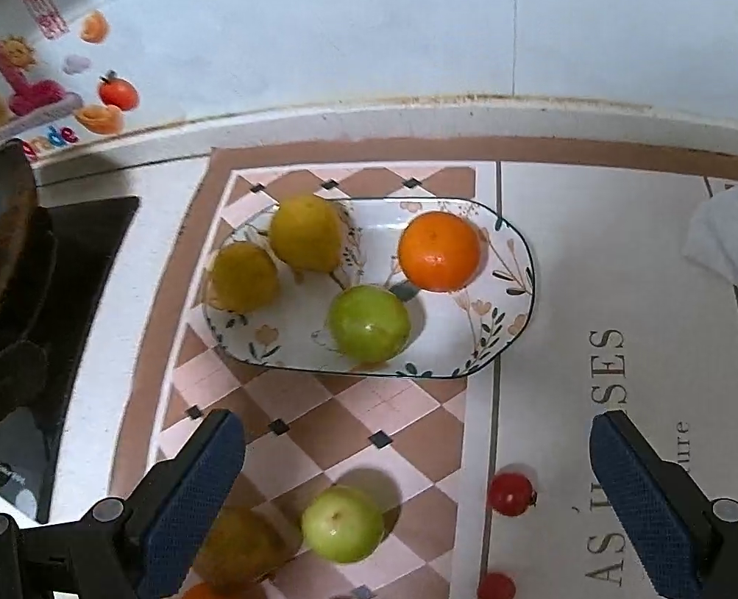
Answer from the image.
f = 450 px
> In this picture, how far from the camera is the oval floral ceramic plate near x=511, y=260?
Around 35.2 cm
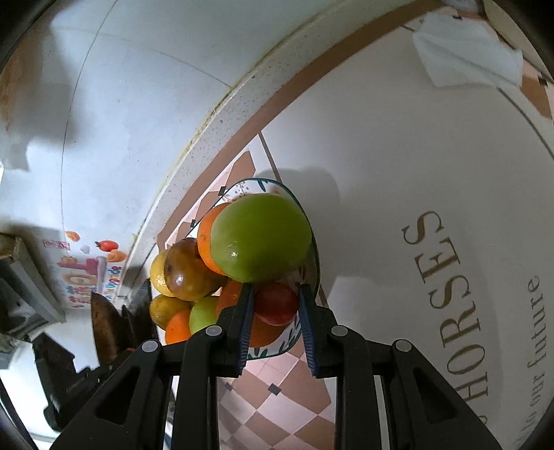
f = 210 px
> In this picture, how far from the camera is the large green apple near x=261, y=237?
Around 10.8 cm
